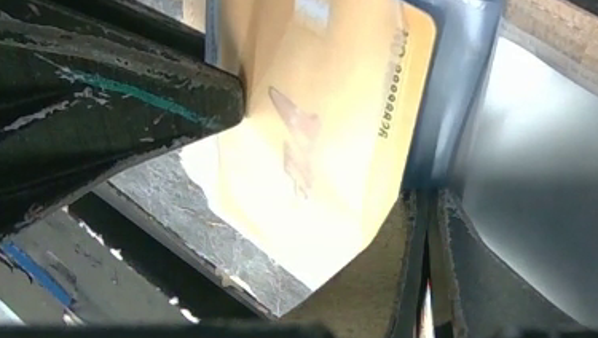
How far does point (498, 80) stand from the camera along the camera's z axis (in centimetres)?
12.3

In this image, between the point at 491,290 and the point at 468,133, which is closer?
the point at 491,290

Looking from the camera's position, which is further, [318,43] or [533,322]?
[318,43]

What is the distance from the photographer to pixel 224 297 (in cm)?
25.9

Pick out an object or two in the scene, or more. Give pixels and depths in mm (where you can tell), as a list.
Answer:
- clear sleeve [576,184]
- gold card [313,104]: 151 mm

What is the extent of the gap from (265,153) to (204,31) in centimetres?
3.8

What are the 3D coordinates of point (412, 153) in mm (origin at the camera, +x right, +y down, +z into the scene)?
(23, -3, 139)

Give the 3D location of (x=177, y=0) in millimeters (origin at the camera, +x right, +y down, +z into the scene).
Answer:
(-31, -44, 186)

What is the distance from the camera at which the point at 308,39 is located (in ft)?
0.472

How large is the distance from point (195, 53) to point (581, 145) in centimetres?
9.0

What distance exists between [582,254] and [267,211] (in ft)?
0.270

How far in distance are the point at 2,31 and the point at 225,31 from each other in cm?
5.2

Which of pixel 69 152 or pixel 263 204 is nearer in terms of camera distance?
pixel 69 152

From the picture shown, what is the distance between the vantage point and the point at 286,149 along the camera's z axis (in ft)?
0.536

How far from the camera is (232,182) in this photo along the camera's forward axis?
0.608ft

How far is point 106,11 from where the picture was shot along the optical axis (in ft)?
0.481

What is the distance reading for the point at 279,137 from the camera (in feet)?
0.537

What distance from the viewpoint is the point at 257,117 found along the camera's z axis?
166 mm
